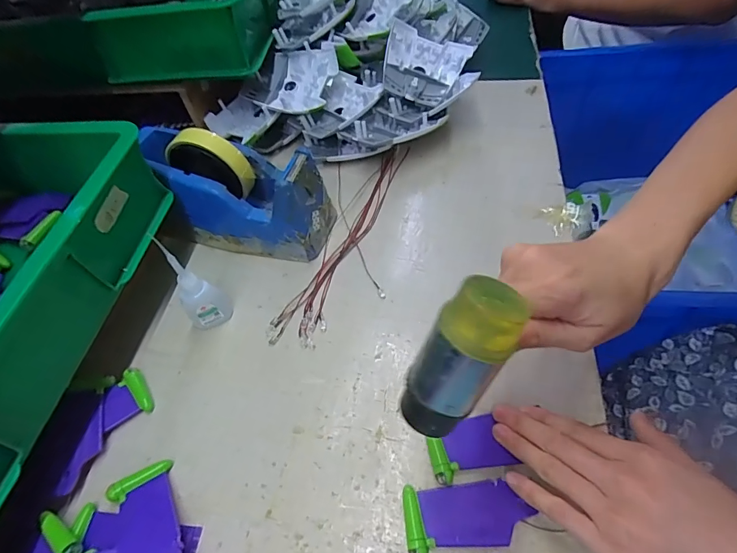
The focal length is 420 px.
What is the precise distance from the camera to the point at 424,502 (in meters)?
0.286

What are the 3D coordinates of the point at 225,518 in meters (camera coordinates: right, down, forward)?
(-0.101, 0.170, 0.295)

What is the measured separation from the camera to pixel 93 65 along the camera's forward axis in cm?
46.6

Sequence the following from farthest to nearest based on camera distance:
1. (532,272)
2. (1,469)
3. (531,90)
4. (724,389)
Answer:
1. (531,90)
2. (724,389)
3. (1,469)
4. (532,272)

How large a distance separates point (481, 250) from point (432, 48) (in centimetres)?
26.0

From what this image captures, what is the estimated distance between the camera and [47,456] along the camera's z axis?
311 millimetres

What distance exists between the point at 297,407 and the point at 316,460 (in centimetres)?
4.4

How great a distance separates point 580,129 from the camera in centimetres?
76.7

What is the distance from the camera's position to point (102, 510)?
0.985 ft

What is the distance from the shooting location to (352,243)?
1.418 ft

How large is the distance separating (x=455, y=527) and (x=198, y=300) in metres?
0.264

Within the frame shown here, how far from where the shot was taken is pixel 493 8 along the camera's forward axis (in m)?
0.683

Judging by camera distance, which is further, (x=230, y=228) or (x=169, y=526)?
(x=230, y=228)

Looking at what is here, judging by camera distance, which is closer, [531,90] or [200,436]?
[200,436]

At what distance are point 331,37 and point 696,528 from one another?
553 mm

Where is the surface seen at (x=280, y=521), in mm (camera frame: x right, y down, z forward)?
(-61, 170, 292)

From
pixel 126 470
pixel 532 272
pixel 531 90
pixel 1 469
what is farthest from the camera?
pixel 531 90

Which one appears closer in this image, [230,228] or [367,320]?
[367,320]

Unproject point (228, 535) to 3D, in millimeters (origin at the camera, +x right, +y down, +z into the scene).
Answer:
(-96, 178, 289)

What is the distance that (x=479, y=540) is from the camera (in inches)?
10.67

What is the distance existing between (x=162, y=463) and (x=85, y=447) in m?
0.063

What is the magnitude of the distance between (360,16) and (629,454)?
1.830ft

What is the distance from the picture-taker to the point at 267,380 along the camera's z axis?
35.5 centimetres
